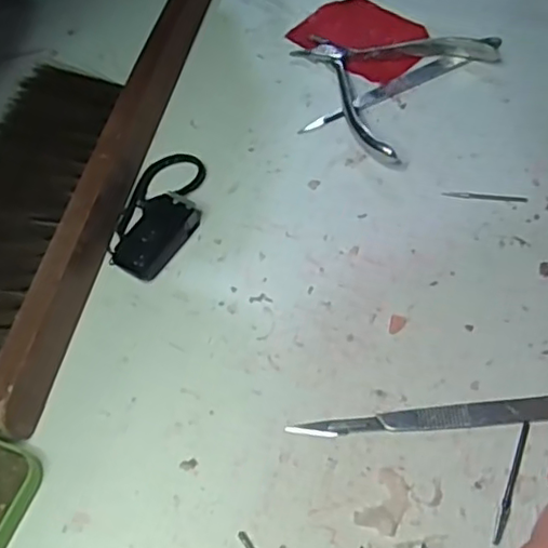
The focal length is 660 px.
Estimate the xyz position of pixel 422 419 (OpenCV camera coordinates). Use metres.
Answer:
(0.062, 0.061, 0.274)

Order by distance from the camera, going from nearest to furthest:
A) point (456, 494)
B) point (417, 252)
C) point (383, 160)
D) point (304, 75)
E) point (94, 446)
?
point (456, 494) < point (94, 446) < point (417, 252) < point (383, 160) < point (304, 75)

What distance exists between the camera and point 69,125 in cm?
36.3

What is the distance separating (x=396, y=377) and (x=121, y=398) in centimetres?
12.2

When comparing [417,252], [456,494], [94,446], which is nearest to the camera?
[456,494]

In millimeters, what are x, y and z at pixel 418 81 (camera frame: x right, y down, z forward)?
(86, -115, 384)

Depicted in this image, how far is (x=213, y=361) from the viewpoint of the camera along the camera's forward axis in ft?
0.988

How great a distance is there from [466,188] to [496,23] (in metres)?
0.136

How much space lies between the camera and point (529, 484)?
0.257 metres

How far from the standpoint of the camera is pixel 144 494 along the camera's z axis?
0.894 ft

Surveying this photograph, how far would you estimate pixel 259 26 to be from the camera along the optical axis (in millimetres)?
430

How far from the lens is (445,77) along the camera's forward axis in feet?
1.259

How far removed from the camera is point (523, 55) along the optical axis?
0.384 meters

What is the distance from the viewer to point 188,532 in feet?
0.861

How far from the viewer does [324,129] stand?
0.371 m

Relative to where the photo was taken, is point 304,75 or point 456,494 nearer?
point 456,494

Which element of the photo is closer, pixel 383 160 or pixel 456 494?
pixel 456 494

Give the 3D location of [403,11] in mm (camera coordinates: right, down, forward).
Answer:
(84, -170, 416)

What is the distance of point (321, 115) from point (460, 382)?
0.587ft

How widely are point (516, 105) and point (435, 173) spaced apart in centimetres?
7.1

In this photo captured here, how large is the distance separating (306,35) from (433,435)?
0.267m

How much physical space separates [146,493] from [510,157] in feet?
0.801

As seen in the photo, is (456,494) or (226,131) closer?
(456,494)
